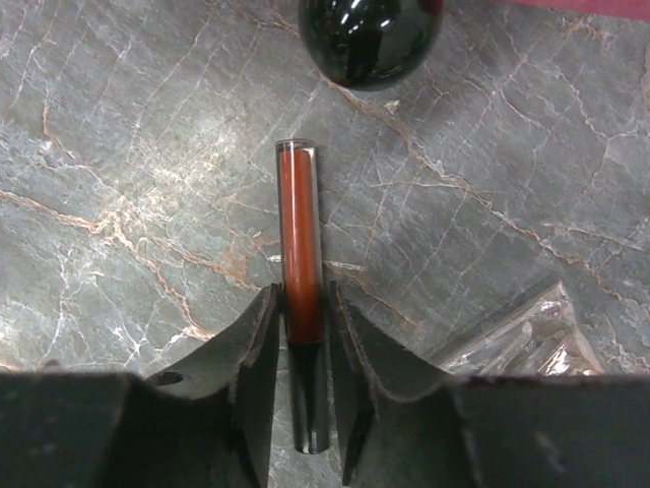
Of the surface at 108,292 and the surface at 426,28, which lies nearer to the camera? Should be the surface at 426,28.
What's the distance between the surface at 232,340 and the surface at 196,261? Approximately 2.5 inches.
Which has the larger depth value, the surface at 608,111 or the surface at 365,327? My answer is the surface at 608,111.
